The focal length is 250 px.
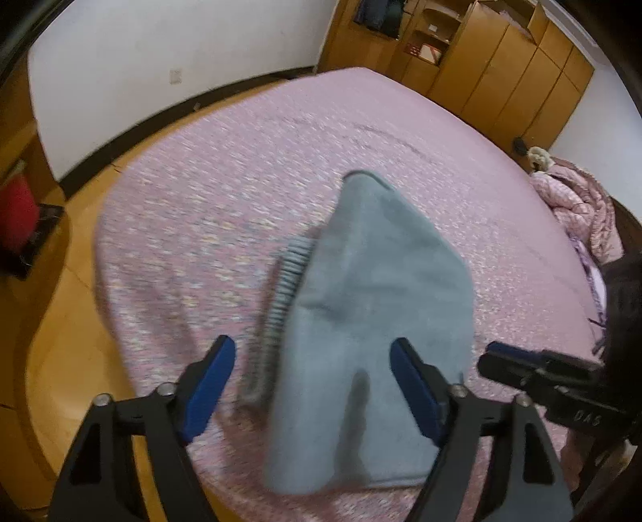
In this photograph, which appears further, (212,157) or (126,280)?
(212,157)

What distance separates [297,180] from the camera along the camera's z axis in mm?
235

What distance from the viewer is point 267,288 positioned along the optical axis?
0.174 metres

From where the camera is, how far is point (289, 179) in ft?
0.766

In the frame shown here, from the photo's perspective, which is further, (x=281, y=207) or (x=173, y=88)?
(x=173, y=88)

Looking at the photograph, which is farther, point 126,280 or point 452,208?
point 452,208

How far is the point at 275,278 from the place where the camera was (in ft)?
0.585

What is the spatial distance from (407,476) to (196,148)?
0.346m

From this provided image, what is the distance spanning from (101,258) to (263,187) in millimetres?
172

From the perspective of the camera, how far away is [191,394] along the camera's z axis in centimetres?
6.7

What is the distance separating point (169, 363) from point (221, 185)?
16.1 cm

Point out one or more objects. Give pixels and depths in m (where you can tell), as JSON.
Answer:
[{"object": "pink quilted jacket", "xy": [578, 205]}, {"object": "ribbed grey band", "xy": [285, 281]}, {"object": "wooden wardrobe", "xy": [502, 72]}, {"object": "pink flowered bed", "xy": [201, 181], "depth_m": 0.207}]

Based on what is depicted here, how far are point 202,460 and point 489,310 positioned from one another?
285 mm

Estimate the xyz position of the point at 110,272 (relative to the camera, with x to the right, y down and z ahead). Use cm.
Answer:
(-17.6, -0.1, 16.3)

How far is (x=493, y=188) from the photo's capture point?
1.342 feet

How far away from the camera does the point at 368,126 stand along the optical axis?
349mm

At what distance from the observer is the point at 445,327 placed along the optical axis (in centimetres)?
16.3

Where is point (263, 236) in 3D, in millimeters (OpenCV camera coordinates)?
(-39, -30, 193)
